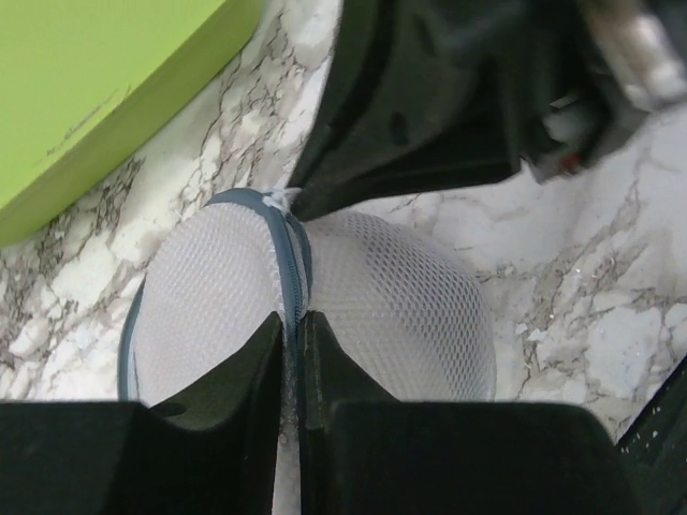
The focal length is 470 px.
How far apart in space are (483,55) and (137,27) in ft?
1.236

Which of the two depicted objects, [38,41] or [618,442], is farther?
[38,41]

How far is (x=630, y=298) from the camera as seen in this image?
297 mm

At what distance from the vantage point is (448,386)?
190mm

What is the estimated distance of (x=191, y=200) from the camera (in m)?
0.341

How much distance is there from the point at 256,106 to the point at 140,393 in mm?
220

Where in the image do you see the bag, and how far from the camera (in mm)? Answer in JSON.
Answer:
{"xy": [395, 306], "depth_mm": 181}

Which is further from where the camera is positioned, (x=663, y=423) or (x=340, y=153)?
(x=663, y=423)

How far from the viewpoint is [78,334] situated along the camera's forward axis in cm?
34.1

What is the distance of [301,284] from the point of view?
14.6 centimetres

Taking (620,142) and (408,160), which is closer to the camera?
(620,142)

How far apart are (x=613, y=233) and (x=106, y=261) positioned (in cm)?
35.4

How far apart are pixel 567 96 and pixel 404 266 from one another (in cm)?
9.8

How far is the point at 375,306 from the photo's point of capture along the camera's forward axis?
0.577 feet

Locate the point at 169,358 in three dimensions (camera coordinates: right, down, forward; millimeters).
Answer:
(-75, 44, 196)

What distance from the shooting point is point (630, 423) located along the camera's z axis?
28.9 cm

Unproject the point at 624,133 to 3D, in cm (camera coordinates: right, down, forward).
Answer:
(6.4, -2.8, 10.9)

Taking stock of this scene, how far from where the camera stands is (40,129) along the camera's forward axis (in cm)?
36.2
